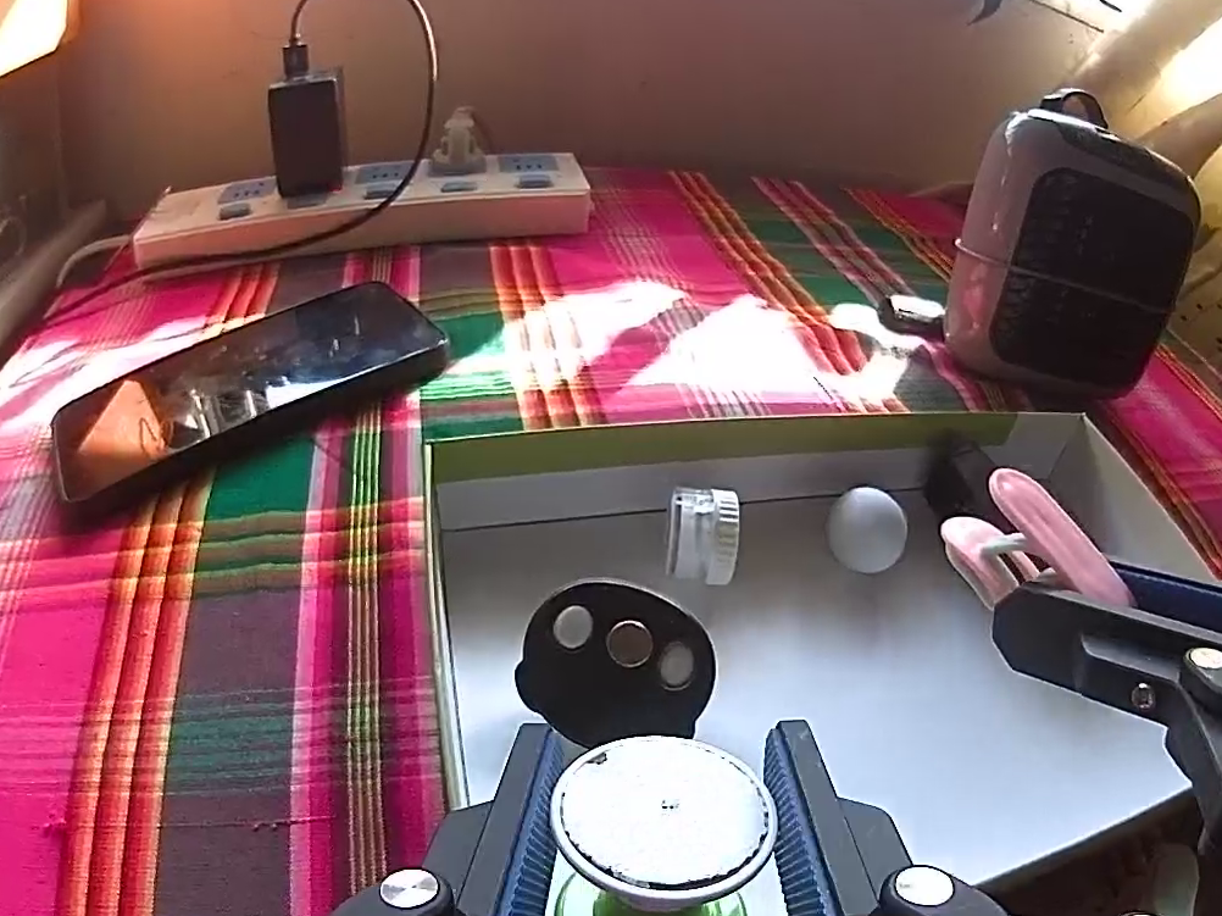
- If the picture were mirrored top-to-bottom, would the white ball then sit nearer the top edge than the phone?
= yes
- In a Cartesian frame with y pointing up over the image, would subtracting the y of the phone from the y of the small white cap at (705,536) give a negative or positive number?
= negative
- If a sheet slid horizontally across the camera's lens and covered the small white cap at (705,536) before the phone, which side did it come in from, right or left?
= right
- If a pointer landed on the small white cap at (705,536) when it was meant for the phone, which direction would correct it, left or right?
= left
